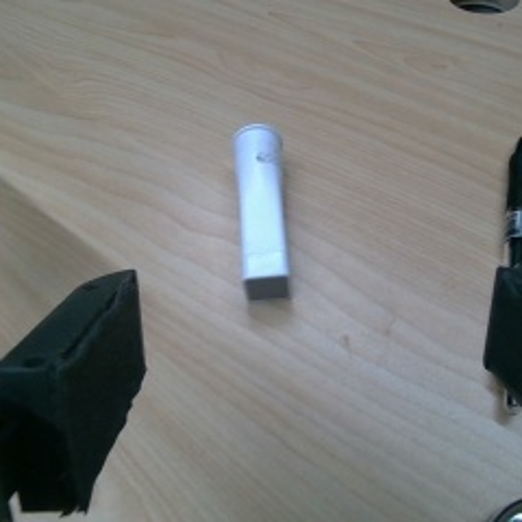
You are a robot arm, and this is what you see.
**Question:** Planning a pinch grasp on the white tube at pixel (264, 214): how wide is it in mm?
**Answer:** 19 millimeters

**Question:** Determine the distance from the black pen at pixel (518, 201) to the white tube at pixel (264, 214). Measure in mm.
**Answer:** 117 millimeters

